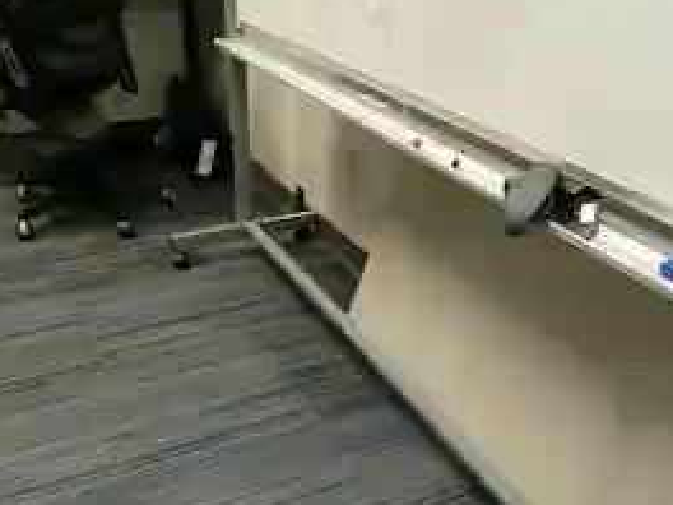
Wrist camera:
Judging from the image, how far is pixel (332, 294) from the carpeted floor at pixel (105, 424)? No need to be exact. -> 90 centimeters
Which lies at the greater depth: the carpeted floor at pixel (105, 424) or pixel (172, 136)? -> pixel (172, 136)
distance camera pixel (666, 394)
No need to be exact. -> 97 centimeters
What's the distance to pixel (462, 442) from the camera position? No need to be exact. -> 133 centimeters
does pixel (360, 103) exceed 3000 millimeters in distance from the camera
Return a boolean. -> false
